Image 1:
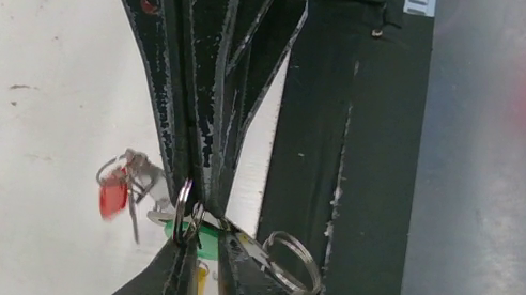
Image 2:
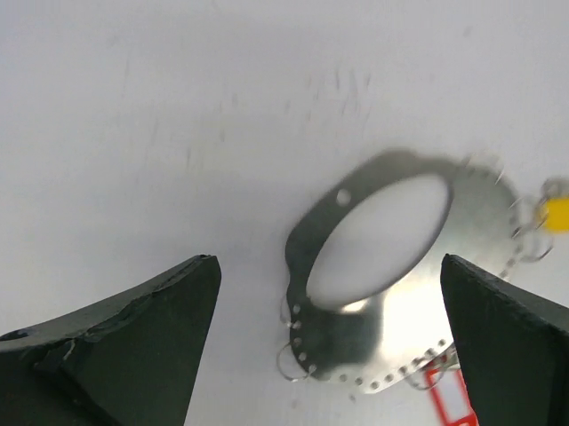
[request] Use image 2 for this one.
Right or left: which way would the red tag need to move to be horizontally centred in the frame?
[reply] Left.
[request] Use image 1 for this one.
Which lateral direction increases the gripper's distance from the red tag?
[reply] Right.
